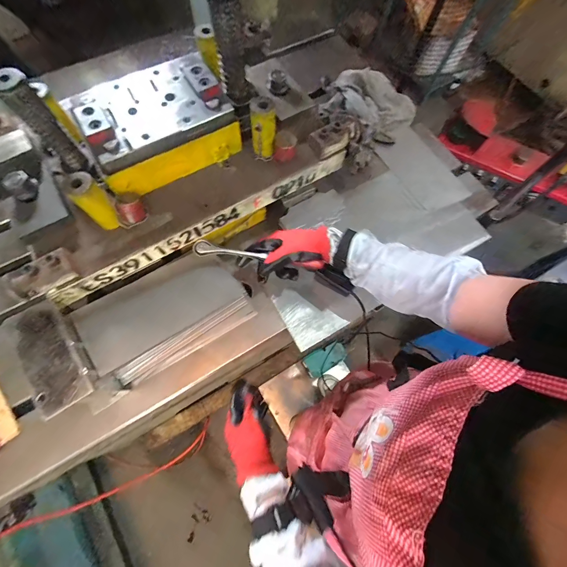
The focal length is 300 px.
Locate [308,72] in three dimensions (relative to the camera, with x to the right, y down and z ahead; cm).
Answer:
(7.8, -65.4, 91.6)

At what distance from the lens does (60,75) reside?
3.510 feet

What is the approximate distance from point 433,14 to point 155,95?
82.48 inches

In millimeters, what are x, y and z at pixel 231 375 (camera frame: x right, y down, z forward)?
(-223, 397, 1268)

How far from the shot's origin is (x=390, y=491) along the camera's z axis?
22.8cm

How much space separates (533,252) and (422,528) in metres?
1.58

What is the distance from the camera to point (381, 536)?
0.724 ft

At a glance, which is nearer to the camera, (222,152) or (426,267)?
(426,267)

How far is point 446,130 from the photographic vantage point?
42.94 inches

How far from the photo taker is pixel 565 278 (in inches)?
48.91

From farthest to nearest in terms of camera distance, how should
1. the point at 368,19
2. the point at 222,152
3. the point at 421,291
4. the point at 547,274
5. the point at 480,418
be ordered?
the point at 368,19, the point at 547,274, the point at 222,152, the point at 421,291, the point at 480,418

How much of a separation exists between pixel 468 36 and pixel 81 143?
7.550 feet

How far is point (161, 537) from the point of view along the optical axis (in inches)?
50.09

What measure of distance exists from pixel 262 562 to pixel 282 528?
39 millimetres

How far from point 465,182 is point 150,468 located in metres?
1.65

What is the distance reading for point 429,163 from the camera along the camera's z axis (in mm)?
729

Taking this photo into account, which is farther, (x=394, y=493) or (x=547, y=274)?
(x=547, y=274)

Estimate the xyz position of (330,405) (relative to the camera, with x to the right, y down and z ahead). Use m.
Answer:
(0.087, 0.226, 0.547)

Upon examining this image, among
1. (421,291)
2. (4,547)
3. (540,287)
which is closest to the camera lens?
(540,287)

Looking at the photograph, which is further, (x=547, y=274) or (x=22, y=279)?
(x=547, y=274)

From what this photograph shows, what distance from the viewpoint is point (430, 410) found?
0.24 metres

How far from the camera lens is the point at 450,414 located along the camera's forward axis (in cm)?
23.1

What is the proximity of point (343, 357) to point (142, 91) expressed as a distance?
45.90 inches
